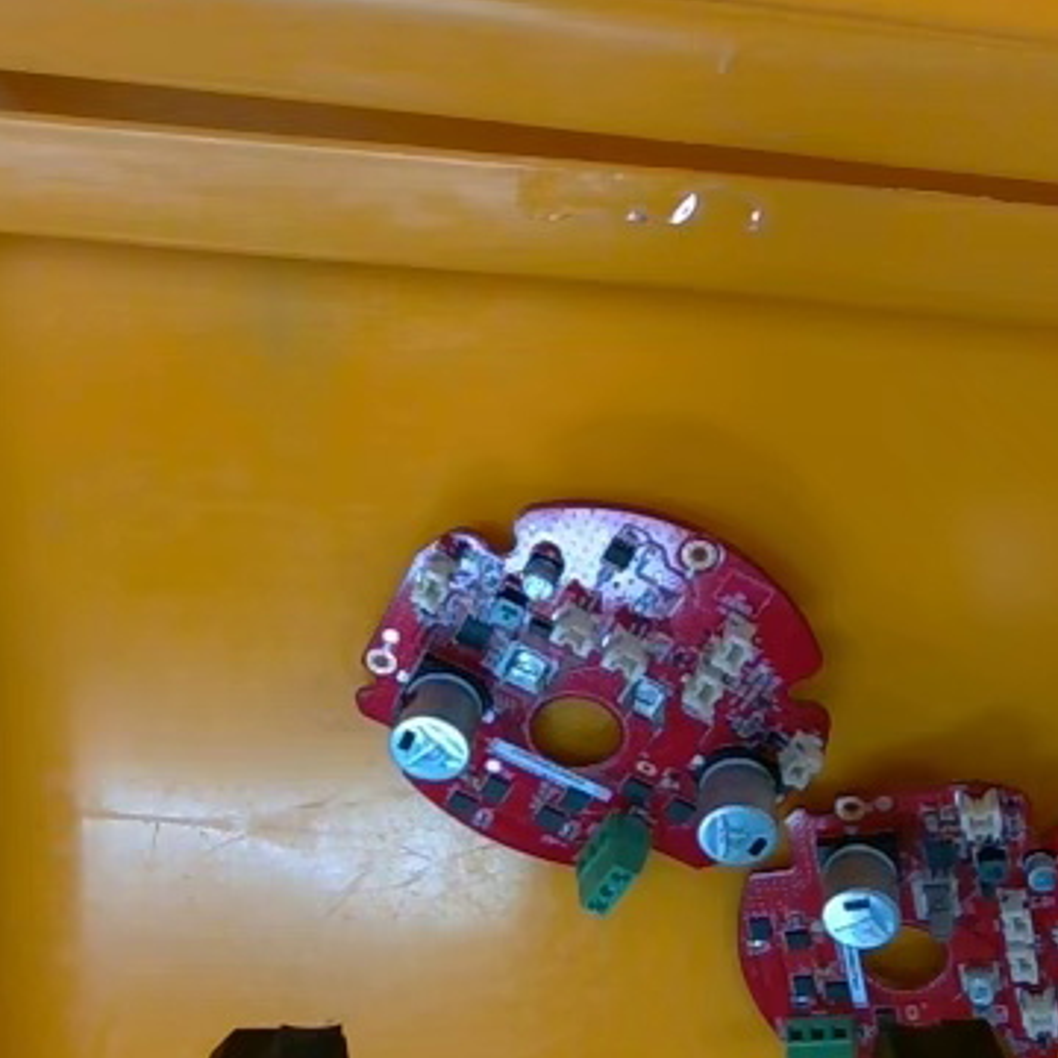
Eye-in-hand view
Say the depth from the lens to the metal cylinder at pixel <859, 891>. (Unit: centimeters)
23.7 cm
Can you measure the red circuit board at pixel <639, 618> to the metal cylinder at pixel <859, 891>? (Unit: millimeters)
74 mm
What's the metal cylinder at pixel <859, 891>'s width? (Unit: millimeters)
15 mm
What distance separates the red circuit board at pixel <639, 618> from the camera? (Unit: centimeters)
22.4 cm
